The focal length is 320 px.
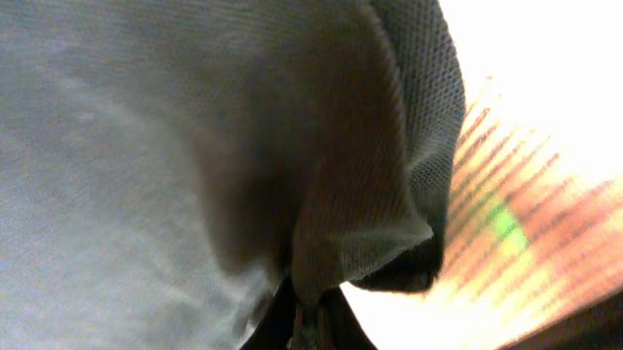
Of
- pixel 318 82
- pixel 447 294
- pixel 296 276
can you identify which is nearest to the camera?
pixel 318 82

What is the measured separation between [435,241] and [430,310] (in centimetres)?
4.6

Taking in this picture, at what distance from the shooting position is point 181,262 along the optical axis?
4.22 inches

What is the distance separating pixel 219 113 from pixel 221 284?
7.5cm

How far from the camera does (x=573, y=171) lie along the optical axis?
7.2cm

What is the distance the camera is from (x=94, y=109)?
6.7cm

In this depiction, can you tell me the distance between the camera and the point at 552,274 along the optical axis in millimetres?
99

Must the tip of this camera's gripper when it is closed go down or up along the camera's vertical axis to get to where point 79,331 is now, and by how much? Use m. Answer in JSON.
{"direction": "down", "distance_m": 0.040}

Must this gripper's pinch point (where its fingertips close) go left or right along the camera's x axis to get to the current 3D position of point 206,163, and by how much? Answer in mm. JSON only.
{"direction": "left", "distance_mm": 25}

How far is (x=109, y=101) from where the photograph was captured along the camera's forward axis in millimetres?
65

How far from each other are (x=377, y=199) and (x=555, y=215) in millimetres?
50

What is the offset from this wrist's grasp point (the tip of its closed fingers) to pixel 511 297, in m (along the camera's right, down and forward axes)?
(0.072, 0.009, 0.015)

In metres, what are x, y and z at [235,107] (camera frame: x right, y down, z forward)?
(-0.015, -0.014, 0.065)

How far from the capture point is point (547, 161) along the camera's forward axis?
0.071 metres

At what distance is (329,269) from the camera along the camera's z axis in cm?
8.3

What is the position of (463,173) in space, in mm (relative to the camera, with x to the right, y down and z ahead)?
(37, 0, 75)

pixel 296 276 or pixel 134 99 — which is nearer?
pixel 134 99

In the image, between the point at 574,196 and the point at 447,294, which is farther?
the point at 447,294

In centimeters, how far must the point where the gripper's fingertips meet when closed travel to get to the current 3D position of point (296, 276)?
1.1

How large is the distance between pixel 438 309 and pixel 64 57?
0.135 metres

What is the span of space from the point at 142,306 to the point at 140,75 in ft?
0.355

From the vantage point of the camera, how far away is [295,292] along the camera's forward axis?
7.8 cm

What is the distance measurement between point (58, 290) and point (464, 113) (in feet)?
0.505

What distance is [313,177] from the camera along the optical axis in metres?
0.075

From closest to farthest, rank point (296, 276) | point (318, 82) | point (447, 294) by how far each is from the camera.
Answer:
point (318, 82) → point (296, 276) → point (447, 294)

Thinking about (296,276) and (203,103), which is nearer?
(203,103)

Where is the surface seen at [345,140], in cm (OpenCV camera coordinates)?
(0.8, -0.7, 6.7)
